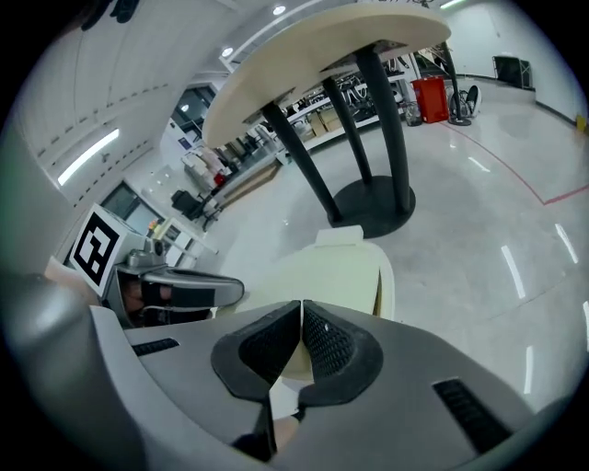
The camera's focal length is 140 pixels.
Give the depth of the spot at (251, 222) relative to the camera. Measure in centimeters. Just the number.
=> 166
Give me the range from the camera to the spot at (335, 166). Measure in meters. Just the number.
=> 1.37
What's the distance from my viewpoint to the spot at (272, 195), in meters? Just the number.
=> 1.81
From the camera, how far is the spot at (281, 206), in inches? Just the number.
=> 58
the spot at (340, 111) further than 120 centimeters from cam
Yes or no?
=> No.
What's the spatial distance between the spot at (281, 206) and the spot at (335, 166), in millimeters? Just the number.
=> 734
